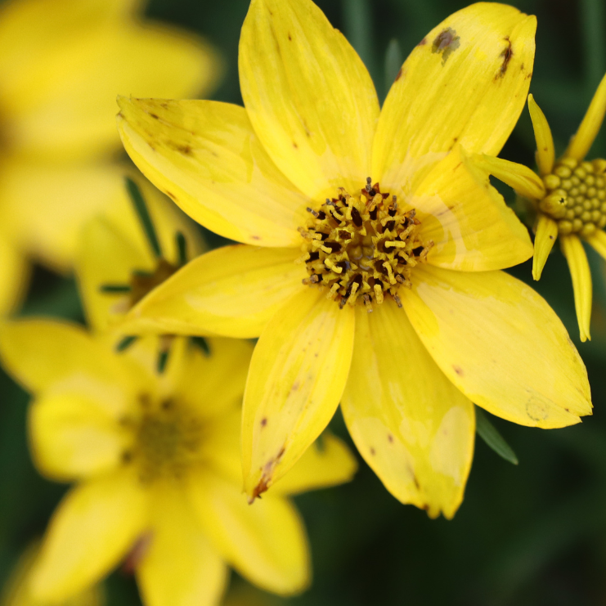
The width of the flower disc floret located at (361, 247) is 1 centimeter.
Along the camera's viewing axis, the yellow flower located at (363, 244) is 13 centimeters out.
